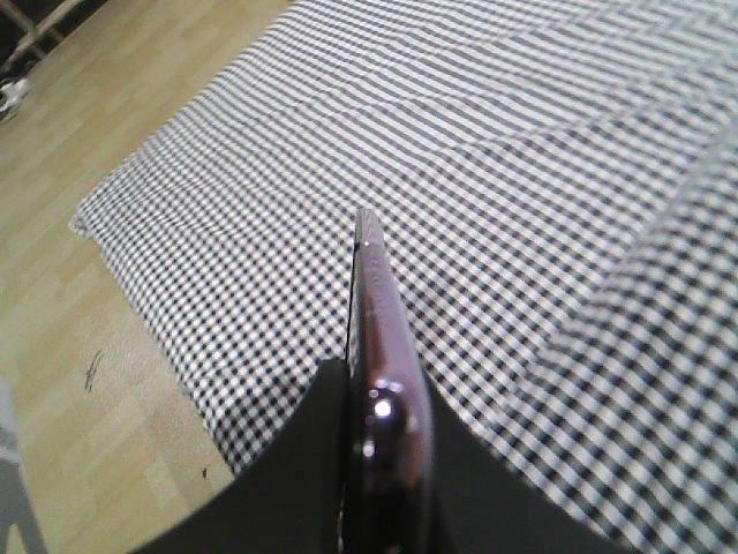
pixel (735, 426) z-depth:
0.473m
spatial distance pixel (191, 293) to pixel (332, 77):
0.495m
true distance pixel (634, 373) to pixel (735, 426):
0.084m
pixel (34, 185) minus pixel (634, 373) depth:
2.018m
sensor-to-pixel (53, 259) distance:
2.153m
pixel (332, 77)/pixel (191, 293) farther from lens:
pixel (332, 77)
